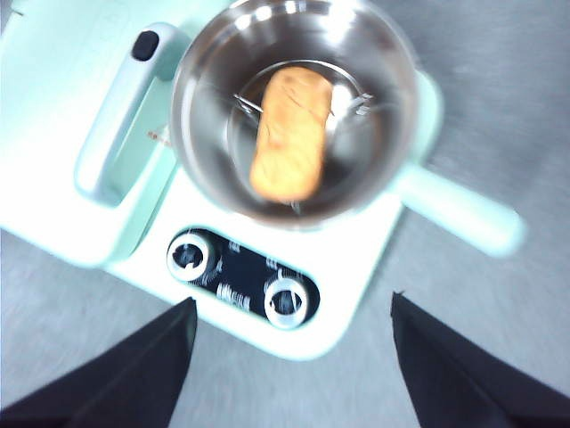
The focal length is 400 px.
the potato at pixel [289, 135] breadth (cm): 4.3
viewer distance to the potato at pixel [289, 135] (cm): 25.1
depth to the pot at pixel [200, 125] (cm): 26.5
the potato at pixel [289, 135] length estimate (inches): 3.5
